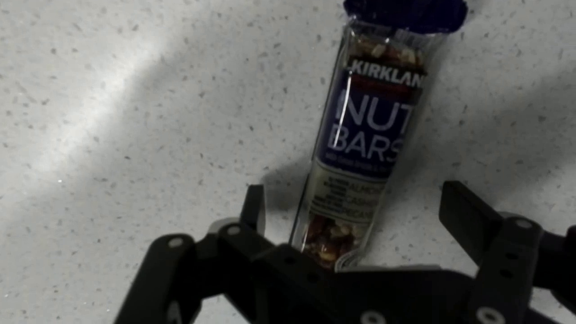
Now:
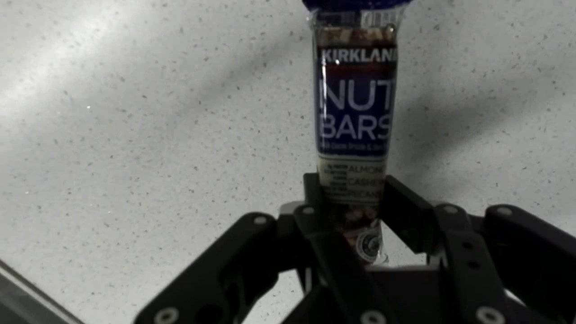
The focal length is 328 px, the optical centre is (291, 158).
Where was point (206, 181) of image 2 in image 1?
hidden
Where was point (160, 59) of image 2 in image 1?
[140, 104]
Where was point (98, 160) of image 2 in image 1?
[83, 247]
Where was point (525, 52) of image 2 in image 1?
out of view
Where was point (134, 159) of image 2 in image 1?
[128, 240]
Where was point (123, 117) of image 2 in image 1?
[105, 188]
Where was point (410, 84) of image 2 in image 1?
[510, 85]
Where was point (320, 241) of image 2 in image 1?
on the gripper
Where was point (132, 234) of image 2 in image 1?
out of view
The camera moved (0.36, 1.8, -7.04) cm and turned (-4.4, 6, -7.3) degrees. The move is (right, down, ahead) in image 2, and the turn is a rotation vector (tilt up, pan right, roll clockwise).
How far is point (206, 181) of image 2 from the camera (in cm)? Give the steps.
Same point in image 1: hidden, so can't triangulate
Estimated depth ≈ 25.0 cm
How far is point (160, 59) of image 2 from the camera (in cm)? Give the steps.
Same point in image 1: (140, 104)
Lens distortion: small
Corrected for the turn = (140, 104) rotated by (4.4, -6, 7.3) degrees = (103, 51)
Shift in x = 103 − 160 = -57 px
Pixels from centre = 103 − 291 = -188 px
Depth = (focal length × move right − pixels from centre × move ahead) / shift = (328 × 0.36 − (-188) × (-7.04)) / (-57) = (118.08 − 1323.52) / (-57) = -1205.44 / (-57) = 21.1 cm
